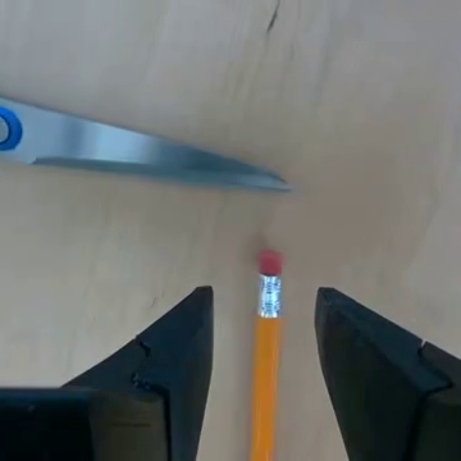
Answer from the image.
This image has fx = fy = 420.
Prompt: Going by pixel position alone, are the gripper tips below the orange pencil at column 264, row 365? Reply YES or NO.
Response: NO.

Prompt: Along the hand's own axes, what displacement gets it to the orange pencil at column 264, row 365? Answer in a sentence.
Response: The fingertips will meet the orange pencil at column 264, row 365 after a gripper-frame move of 0.002 m right, 0.030 m down and 0.014 m forward.

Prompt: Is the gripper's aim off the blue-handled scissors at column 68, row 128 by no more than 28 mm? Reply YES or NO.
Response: NO

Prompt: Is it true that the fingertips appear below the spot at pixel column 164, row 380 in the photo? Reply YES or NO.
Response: NO.

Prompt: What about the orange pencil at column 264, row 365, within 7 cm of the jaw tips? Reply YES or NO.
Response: YES

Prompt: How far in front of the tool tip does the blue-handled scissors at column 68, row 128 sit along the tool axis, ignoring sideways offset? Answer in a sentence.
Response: The approach depth from the fingertips to the blue-handled scissors at column 68, row 128 is about 0.016 m.

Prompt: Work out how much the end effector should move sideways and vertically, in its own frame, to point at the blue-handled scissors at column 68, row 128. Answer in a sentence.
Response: In gripper coordinates, pointing the fingers straight at the blue-handled scissors at column 68, row 128 calls for a shift of 0.052 m left and 0.044 m up.

